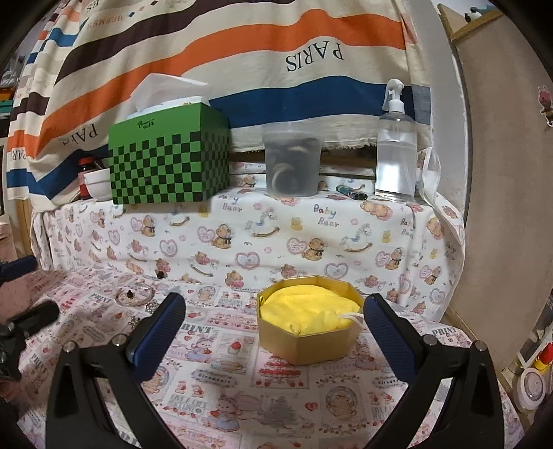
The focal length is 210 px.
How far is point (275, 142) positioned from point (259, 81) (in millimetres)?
134

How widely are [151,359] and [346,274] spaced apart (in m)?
0.29

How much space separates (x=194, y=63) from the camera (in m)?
0.28

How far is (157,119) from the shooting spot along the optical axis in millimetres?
222

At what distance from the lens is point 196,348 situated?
0.20 m

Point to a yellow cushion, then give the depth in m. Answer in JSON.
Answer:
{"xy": [308, 311], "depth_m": 0.247}

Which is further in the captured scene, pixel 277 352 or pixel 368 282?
pixel 368 282

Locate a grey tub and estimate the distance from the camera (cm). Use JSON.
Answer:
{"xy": [292, 166], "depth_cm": 27.8}

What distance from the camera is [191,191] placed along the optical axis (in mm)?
258

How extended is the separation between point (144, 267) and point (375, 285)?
1.301 feet

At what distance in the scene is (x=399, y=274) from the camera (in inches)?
11.57

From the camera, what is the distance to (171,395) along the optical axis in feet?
0.43

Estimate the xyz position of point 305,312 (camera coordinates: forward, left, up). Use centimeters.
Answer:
(24.6, -3.8, -9.7)

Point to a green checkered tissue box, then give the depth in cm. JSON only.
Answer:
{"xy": [169, 159], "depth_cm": 24.3}

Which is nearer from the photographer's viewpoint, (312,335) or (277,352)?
(312,335)

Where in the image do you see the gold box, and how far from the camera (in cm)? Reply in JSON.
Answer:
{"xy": [311, 340], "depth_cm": 17.0}

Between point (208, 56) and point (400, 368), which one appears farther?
point (208, 56)

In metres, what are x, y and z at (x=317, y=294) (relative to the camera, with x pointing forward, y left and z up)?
(0.262, -0.054, -0.079)

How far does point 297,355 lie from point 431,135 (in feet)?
1.22

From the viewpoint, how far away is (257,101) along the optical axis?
307mm

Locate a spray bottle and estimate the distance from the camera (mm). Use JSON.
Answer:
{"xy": [396, 152], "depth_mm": 280}

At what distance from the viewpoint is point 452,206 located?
0.27 metres
